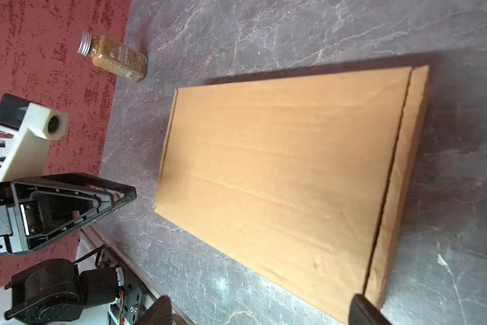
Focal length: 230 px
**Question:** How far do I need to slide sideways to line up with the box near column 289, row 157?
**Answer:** Around 29 millimeters right.

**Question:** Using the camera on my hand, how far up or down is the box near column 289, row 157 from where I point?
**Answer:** Moving 17 millimeters up aligns it.

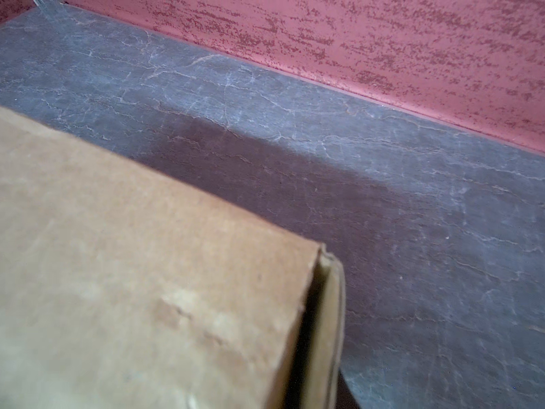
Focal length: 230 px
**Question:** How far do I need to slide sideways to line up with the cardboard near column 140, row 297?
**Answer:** Around 37 millimeters left.

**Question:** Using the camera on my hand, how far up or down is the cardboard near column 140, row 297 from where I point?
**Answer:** Moving 39 millimeters up aligns it.

